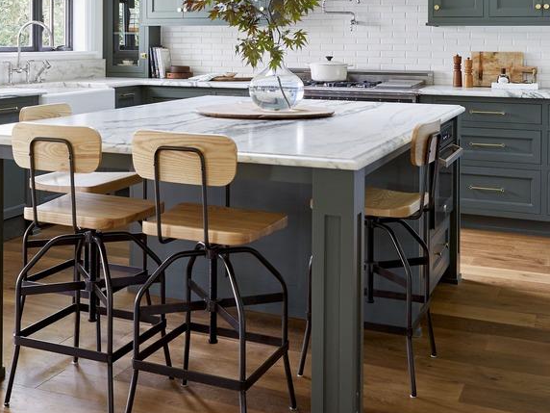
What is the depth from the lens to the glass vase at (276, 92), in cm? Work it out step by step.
Edge pixels: (248, 88), (304, 88)
Actual size across the line of sight ~ 25.6 cm
Size in pixels = 304 - 248 = 56 px
Focal length ~ 810 px
Distance = focal length * actual size / size in pixels = 810 * 25.6 / 56 = 370.3 cm
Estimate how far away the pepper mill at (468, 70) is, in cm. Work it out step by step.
Edge pixels: (468, 56), (468, 87)
Actual size across the line of sight ~ 23.4 cm
Size in pixels = 87 - 56 = 31 px
Distance = focal length * actual size / size in pixels = 810 * 23.4 / 31 = 611.4 cm
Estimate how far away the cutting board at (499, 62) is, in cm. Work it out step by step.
Edge pixels: (472, 66), (524, 66)
Actual size across the line of sight ~ 39.2 cm
Size in pixels = 524 - 472 = 52 px
Distance = focal length * actual size / size in pixels = 810 * 39.2 / 52 = 610.6 cm
